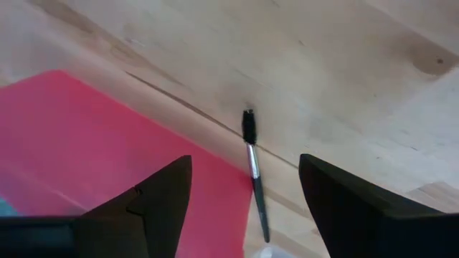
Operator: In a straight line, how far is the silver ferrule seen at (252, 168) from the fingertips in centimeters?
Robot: 5 cm
